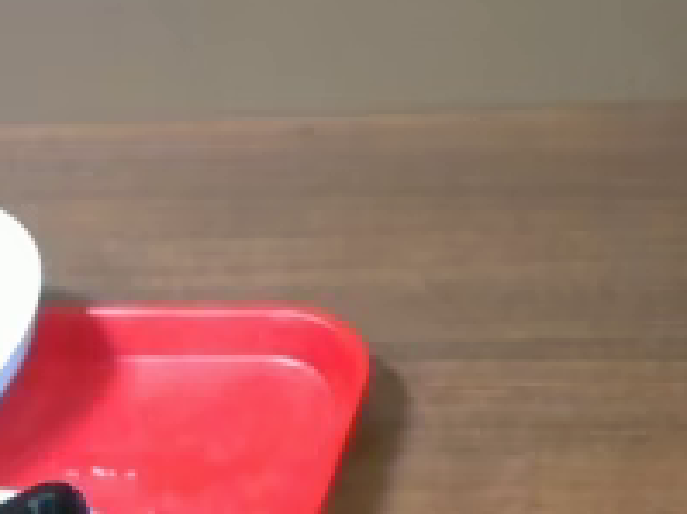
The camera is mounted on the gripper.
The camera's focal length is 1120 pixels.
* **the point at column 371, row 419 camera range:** 410mm
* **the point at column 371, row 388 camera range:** 426mm
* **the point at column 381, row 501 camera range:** 374mm
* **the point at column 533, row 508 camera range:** 360mm
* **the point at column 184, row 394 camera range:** 436mm
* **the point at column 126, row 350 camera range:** 463mm
